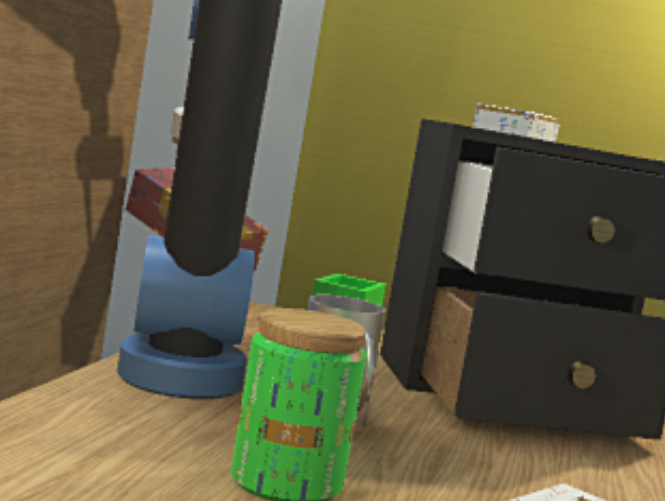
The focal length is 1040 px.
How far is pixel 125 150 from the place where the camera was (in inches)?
61.00

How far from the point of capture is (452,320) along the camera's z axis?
1106 millimetres

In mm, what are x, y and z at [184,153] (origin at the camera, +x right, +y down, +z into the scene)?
(-137, -91, 982)

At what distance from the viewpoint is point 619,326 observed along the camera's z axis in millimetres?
1045

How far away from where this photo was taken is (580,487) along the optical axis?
928 millimetres

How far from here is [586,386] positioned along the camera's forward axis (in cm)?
101.9

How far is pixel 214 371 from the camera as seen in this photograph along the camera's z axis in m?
1.012

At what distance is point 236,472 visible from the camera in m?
0.800

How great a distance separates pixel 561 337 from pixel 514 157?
0.187 metres

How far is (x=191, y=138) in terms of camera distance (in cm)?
97.4

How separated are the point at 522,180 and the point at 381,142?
2.146ft

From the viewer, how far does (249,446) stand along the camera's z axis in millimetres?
788

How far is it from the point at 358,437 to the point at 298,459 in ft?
0.665

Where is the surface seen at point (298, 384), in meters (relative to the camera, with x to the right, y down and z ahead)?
(-0.025, 0.098, 0.767)

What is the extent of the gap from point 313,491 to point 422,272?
433mm

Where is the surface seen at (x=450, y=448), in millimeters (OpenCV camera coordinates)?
(111, 187, 981)
